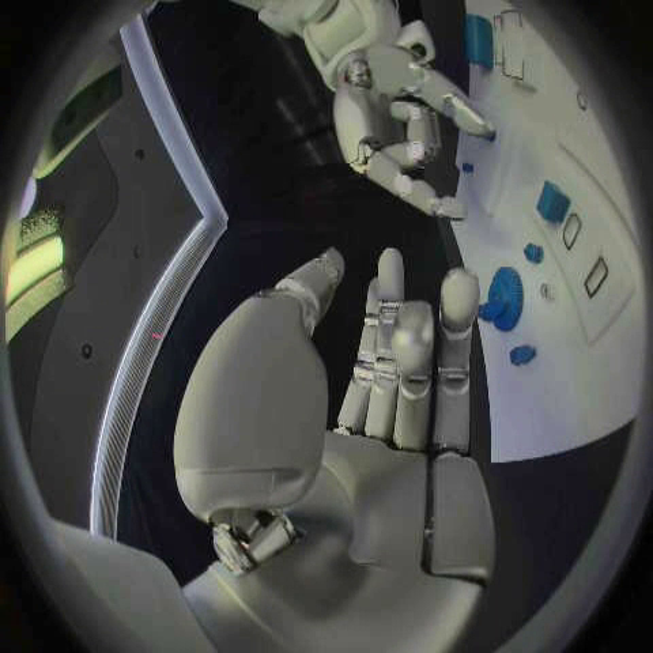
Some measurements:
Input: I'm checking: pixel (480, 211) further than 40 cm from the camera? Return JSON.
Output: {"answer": false}
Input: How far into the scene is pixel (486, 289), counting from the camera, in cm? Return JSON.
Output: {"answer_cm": 21.2}
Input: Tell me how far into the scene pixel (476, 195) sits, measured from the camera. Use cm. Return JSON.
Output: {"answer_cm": 20.7}
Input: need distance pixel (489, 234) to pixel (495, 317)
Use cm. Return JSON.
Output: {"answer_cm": 11.0}
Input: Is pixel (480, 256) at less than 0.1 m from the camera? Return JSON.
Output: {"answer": false}
